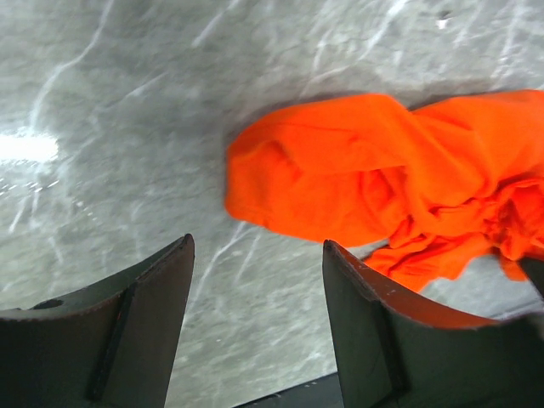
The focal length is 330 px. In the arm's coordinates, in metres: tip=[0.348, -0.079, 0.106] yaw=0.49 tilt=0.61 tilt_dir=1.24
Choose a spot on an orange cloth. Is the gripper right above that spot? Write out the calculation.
Orange cloth: at (440, 178)
Going straight down, the gripper lands at: (198, 173)
Gap right in the image ≈ 0.193 m
Gap up in the image ≈ -0.021 m
Image right, in the arm's axes = (cos(yaw), sin(yaw)) = (cos(0.49), sin(0.49)) = (0.882, 0.471)
Image up, in the arm's axes = (-sin(yaw), cos(yaw)) = (-0.471, 0.882)
Move = gap right × image right + gap up × image up = 0.193 × (0.882, 0.471) + (-0.021) × (-0.471, 0.882) = (0.180, 0.072) m
Target = tip + move = (0.348, -0.079) + (0.180, 0.072) = (0.528, -0.007) m
Distance to move = √(0.180² + 0.072²) = 0.194 m
Lined up (within 0.02 m)? 0.194 ≥ 0.02, so no
